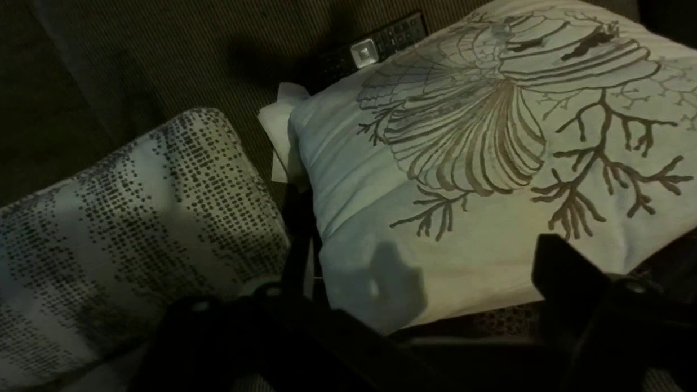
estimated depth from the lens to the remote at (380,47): 61.3 centimeters
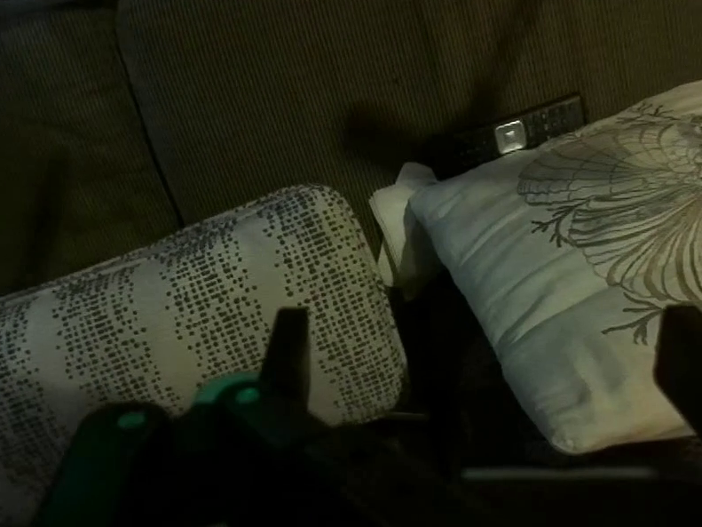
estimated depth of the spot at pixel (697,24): 76.8 centimeters
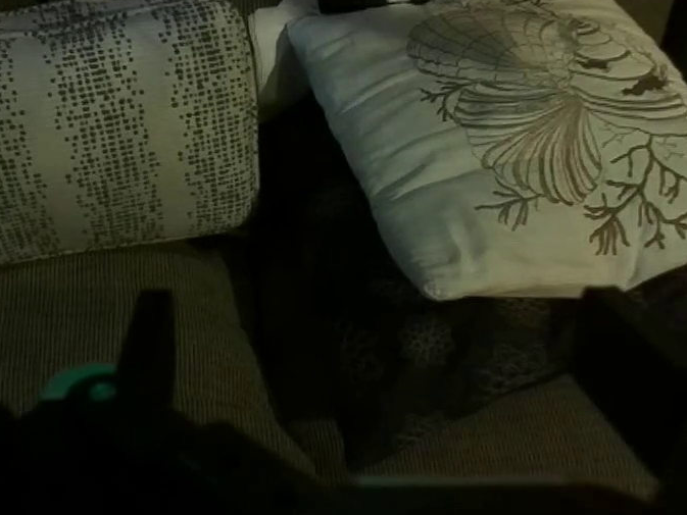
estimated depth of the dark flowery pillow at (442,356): 78.2 centimeters
